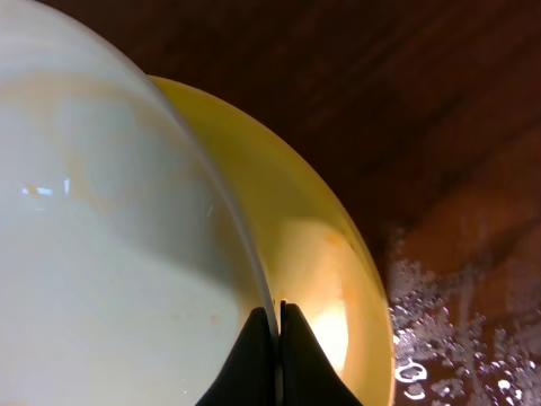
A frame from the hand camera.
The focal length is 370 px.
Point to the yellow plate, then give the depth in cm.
(326, 259), 12.4 centimetres
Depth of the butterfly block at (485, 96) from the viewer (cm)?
Not visible.
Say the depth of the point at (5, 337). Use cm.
~14.3 centimetres.
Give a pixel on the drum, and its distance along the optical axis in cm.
No drum in this image.
